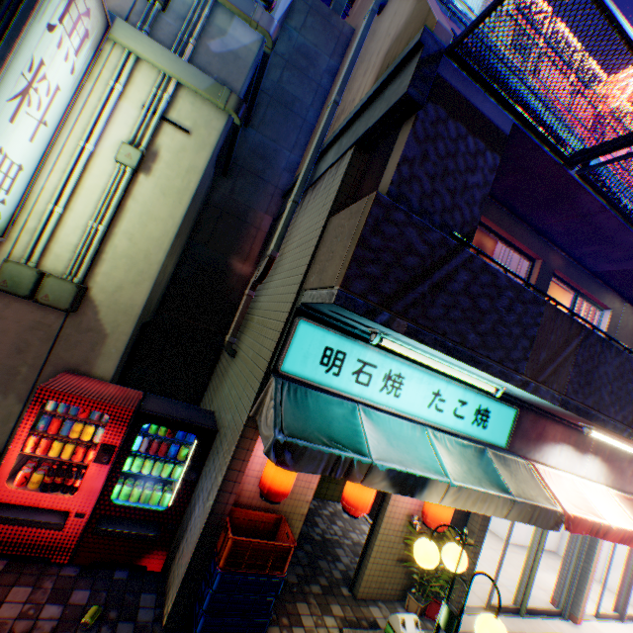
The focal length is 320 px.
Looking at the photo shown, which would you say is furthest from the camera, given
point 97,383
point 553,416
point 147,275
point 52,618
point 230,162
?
point 230,162

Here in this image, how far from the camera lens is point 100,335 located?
4.87 meters

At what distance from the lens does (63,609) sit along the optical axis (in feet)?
11.6

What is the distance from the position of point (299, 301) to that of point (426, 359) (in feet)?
5.97

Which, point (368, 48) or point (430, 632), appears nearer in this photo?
point (430, 632)

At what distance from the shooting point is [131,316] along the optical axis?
5.01m

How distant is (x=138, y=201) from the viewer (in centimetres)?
498

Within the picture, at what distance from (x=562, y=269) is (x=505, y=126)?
12.4 ft

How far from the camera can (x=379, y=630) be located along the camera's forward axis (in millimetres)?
4875

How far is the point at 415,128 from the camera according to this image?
3480 mm

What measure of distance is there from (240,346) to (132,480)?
104 inches

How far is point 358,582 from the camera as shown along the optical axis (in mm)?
5520

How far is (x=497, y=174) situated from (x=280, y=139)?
5.58 m

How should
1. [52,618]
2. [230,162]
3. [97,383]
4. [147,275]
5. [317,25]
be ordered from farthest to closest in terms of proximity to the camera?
[317,25] → [230,162] → [147,275] → [97,383] → [52,618]

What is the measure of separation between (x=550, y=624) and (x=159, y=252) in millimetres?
10982

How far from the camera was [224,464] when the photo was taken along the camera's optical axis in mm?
4094

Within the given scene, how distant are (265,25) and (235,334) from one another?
17.3 ft

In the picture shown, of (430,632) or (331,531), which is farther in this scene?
(331,531)

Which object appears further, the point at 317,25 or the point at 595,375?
the point at 317,25

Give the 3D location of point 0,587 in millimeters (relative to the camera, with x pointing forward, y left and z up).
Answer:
(3531, 3526, -3018)

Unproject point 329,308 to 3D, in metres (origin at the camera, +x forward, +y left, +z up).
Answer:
(3.49, -0.15, 0.09)

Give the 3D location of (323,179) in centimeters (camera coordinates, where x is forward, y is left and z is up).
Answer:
(528, -12, 229)

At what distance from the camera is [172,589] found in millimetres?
3986
